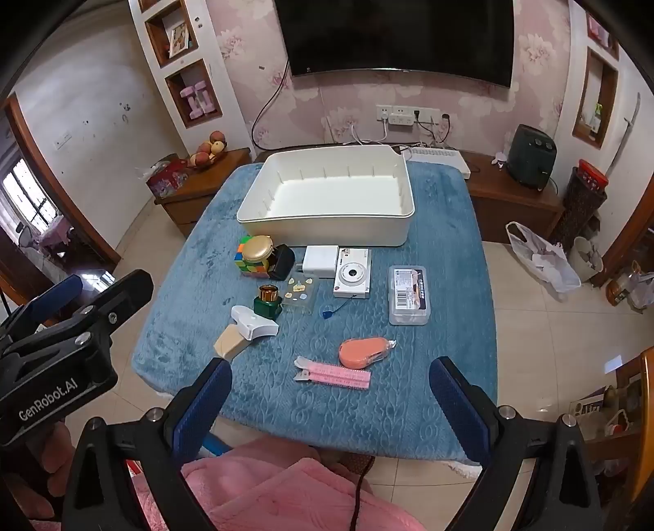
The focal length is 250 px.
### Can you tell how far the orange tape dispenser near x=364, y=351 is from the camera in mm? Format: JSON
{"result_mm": 329}

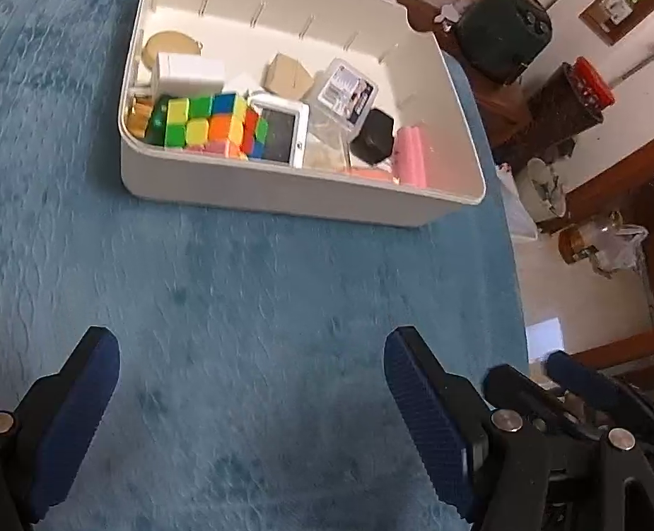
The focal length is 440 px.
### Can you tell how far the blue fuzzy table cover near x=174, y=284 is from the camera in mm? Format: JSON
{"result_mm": 300}

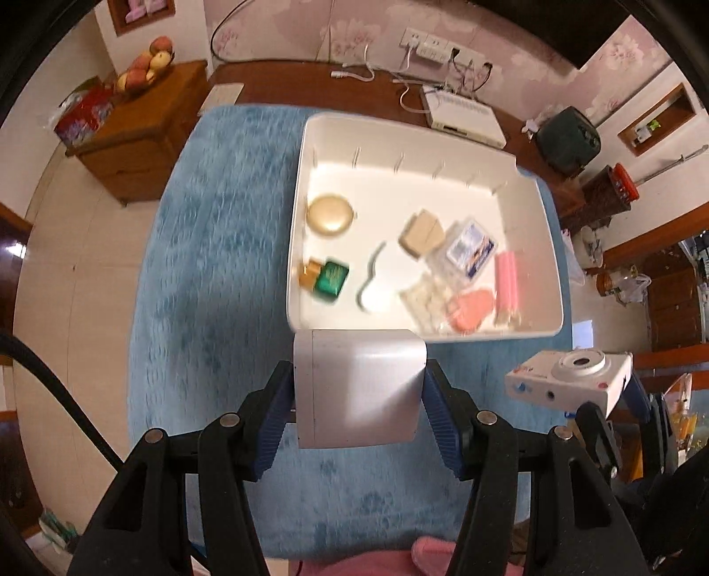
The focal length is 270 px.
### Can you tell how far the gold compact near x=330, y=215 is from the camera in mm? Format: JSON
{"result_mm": 306}

